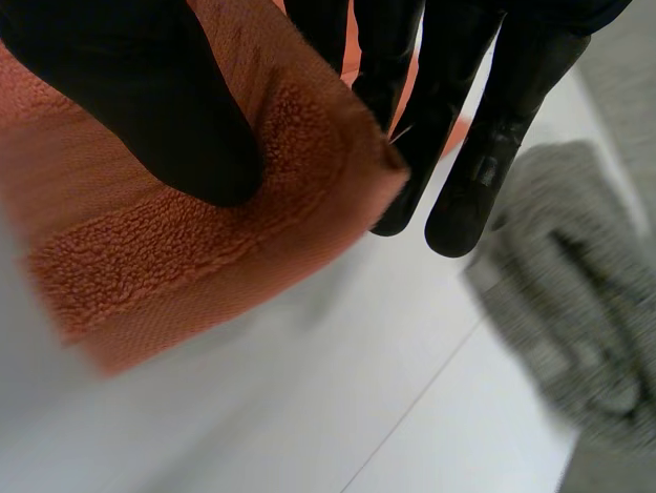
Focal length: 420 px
Input: Range to point (571,200)? (in inches) A rough figure will do.
Output: Roughly 9 in
Input: camera to point (226,484) distance pls
(in inches) A rough figure will do.
Output: Roughly 6 in
Input: Is it point (35,432) or point (334,375) that's farther from the camera?
Output: Point (334,375)
Input: what's the real distance point (655,323) to point (334,375)
(in inches) A rough figure will do.
Output: Roughly 7 in
Input: Has point (341,466) got more than 4 in of space between it and the camera?
Output: Yes
Input: Please tell me the depth of point (655,323) as seen from the camera. (in inches) A rough figure will do.
Output: Roughly 9 in
